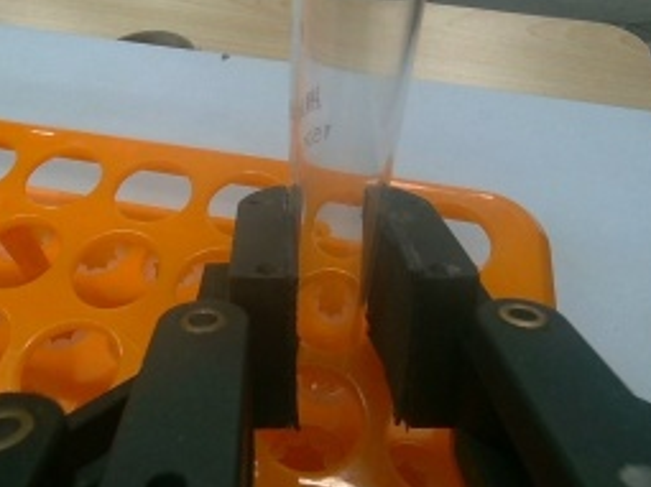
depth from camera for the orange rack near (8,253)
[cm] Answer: 11.8 centimeters
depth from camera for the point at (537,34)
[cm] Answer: 29.8 centimeters
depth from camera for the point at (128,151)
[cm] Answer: 13.3 centimeters
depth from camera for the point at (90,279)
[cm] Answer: 11.4 centimeters
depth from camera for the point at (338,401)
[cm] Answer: 8.7 centimeters
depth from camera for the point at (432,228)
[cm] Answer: 8.6 centimeters
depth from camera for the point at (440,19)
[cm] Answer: 30.3 centimeters
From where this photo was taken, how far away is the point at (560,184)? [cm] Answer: 20.2 centimeters
